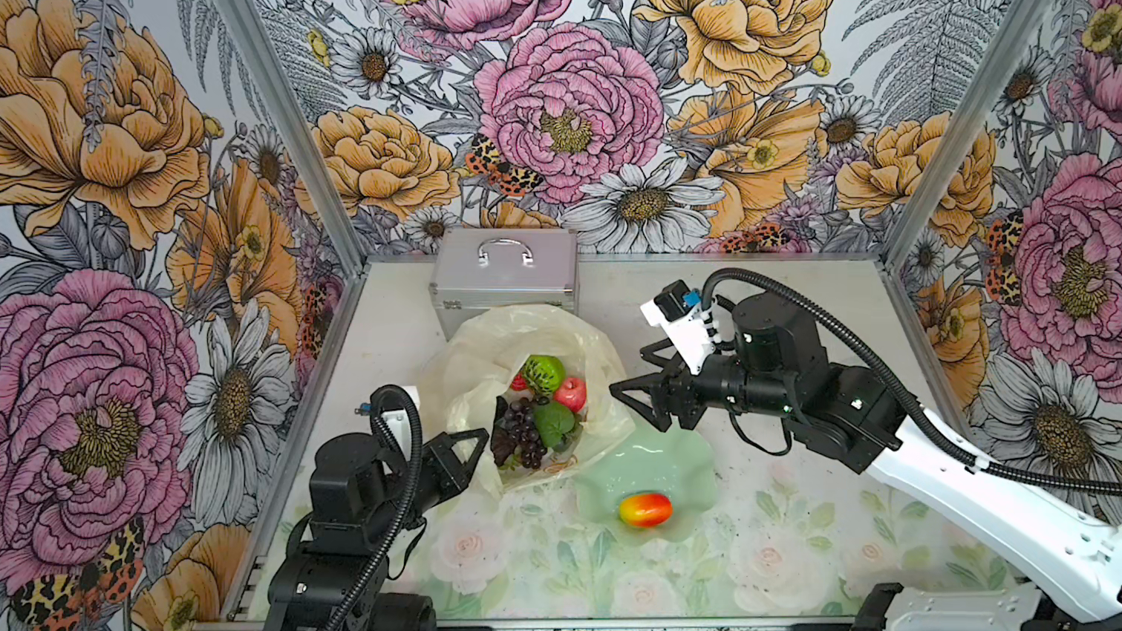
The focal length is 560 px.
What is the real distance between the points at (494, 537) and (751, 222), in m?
0.81
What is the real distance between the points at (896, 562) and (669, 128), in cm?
80.9
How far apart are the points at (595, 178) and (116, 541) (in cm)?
90.4
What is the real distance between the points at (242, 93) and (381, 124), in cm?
21.8
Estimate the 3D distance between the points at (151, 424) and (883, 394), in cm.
84.2
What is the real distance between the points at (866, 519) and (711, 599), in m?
0.28
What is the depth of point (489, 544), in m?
0.85
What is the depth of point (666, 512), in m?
0.85
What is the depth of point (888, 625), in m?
0.63
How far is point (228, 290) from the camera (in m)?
0.86
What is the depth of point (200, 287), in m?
0.80
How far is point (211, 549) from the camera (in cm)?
81.2
